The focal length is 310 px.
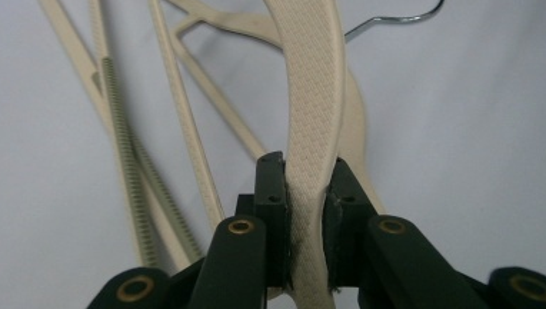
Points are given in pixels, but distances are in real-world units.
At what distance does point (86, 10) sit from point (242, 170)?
0.172 metres

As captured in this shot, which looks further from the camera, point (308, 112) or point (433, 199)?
point (433, 199)

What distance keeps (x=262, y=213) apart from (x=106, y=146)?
0.137 meters

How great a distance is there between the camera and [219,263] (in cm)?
5.8

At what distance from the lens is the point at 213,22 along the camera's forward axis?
19.4 cm

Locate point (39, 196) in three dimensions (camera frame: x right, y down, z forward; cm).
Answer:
(-12.8, 2.3, 16.6)

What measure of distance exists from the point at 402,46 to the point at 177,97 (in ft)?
0.413

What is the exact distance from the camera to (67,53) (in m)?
0.204

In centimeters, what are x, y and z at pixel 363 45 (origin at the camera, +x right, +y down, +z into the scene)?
(5.1, -6.1, 17.6)

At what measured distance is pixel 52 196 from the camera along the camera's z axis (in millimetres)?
165

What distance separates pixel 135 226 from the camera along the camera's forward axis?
0.493 feet

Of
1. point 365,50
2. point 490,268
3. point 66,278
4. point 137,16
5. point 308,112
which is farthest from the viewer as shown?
point 137,16

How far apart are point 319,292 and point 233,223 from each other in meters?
0.027

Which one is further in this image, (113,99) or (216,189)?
(113,99)

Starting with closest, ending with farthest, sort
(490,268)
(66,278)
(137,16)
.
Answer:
(490,268) < (66,278) < (137,16)

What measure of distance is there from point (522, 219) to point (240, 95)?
14.4 centimetres

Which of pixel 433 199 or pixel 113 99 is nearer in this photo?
pixel 433 199

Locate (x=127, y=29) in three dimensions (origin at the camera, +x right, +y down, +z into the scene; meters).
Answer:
(-0.097, -0.083, 0.205)

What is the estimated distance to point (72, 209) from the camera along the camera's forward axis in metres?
0.161

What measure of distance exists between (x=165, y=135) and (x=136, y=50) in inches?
2.66

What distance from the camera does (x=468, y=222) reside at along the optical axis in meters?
0.134

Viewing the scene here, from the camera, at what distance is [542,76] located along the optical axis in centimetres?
15.5

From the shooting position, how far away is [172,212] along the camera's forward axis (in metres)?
0.151
